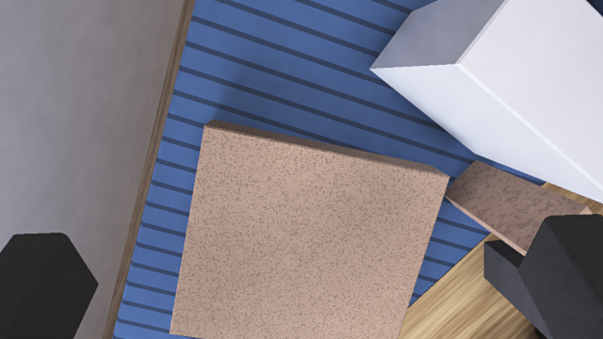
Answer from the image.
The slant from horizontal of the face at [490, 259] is 90 deg.
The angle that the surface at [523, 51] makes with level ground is 0 deg.
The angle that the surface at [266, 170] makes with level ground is 0 deg.
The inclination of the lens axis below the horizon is 75 deg.
